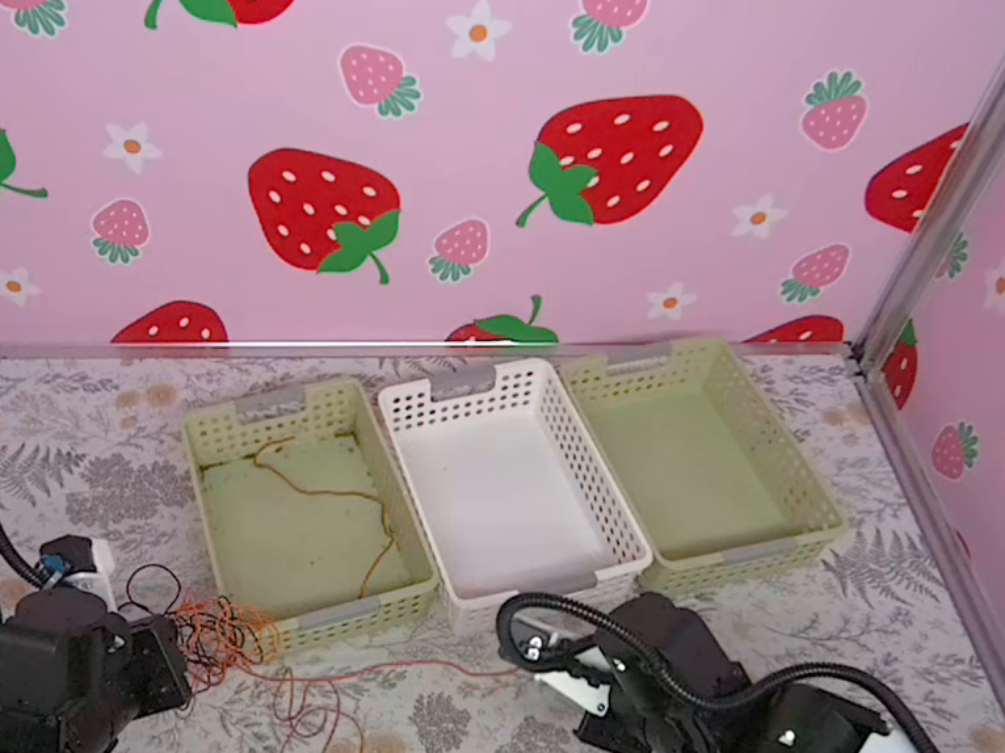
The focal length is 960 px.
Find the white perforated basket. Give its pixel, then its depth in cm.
(508, 500), 108.1 cm
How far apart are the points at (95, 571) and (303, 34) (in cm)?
57.1
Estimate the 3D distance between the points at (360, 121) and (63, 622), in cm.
65.5
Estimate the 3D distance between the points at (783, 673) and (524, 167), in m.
0.653
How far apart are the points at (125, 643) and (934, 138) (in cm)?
99.1
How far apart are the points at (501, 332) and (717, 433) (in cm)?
29.7
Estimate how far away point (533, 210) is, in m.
1.120
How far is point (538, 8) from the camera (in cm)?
94.3
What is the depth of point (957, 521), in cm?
112.1
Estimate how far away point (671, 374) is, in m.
1.160
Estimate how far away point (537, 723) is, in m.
0.920
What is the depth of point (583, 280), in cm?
119.0
